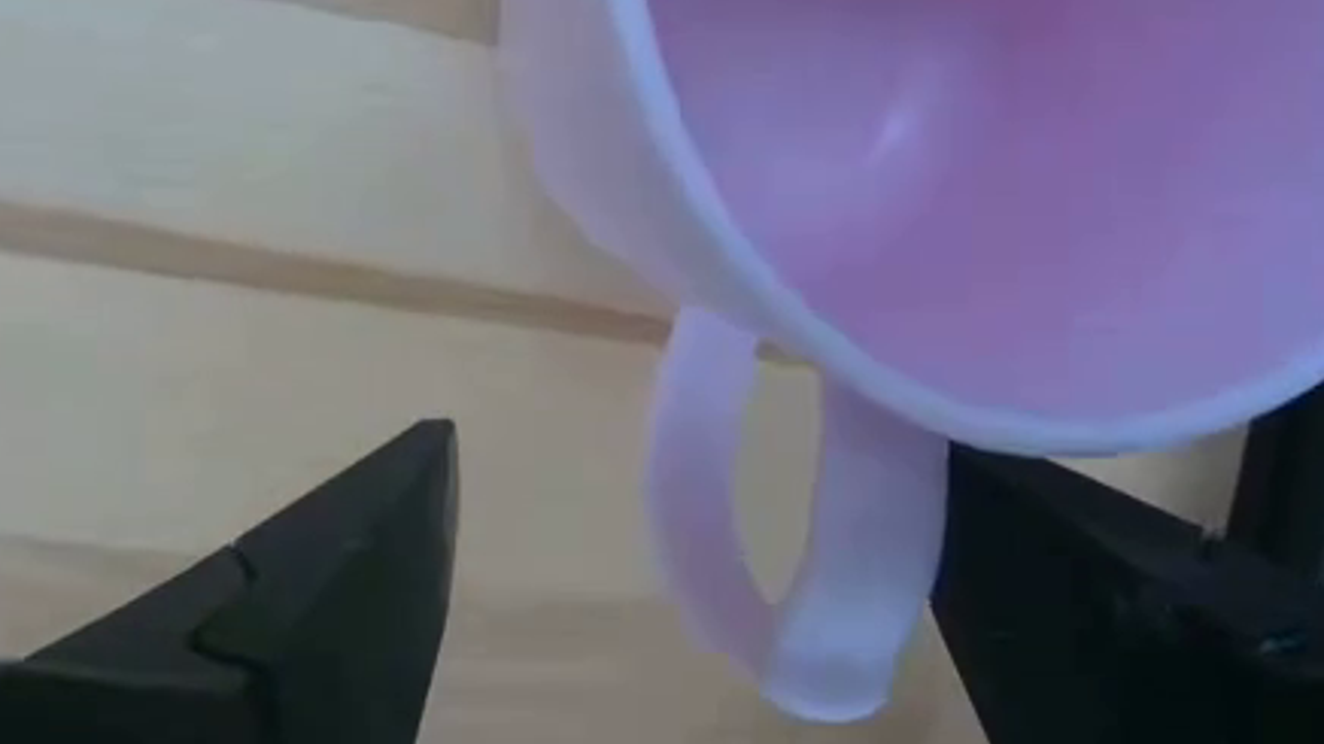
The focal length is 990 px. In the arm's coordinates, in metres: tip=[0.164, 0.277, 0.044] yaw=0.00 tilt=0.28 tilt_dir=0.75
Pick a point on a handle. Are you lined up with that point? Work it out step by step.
Handle: pixel (815, 645)
Where the gripper would land: (578, 337)
Offset right in the picture: about 0.009 m
Offset up in the picture: about -0.015 m
Picture right, in the arm's axes = (cos(yaw), sin(yaw)) = (cos(0.00), sin(0.00)) = (1.000, 0.000)
Picture up, in the arm's axes = (-sin(yaw), cos(yaw)) = (0.000, 1.000)
Move = offset right * picture right + offset up * picture up = 0.009 * (1.000, 0.000) + (-0.015) * (0.000, 1.000) = (0.009, -0.015) m
Target = tip + move = (0.164, 0.277) + (0.009, -0.015) = (0.173, 0.262) m
Distance to move = sqrt(0.009^2 + (-0.015)^2) = 0.017 m
Lined up (within 0.02 m)? 0.017 < 0.02, so yes
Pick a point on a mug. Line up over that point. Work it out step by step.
Mug: pixel (1030, 31)
Where the gripper would land: (578, 337)
Offset right in the picture: about 0.067 m
Offset up in the picture: about 0.050 m
Picture right, in the arm's axes = (cos(yaw), sin(yaw)) = (cos(0.00), sin(0.00)) = (1.000, 0.000)
Picture up, in the arm's axes = (-sin(yaw), cos(yaw)) = (0.000, 1.000)
Move = offset right * picture right + offset up * picture up = 0.067 * (1.000, 0.000) + 0.050 * (0.000, 1.000) = (0.067, 0.050) m
Target = tip + move = (0.164, 0.277) + (0.067, 0.050) = (0.231, 0.327) m
Distance to move = sqrt(0.067^2 + 0.050^2) = 0.084 m
Lined up before the move (within 0.02 m)? 0.084 >= 0.02, so no
